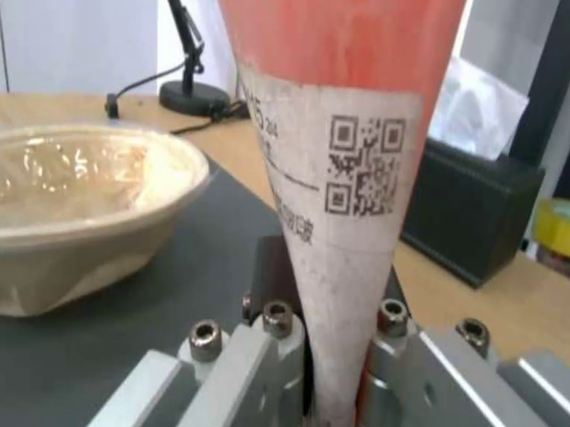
the spot at (x=202, y=0) vs the spot at (x=185, y=167) closest	the spot at (x=185, y=167)
depth reading for the spot at (x=57, y=411)	179 millimeters
point-to-point distance the spot at (x=42, y=149)–the spot at (x=495, y=320)	390 millimeters
distance between the spot at (x=57, y=411) and the spot at (x=547, y=215)	915 millimeters
measured depth of the spot at (x=547, y=215)	780 millimeters
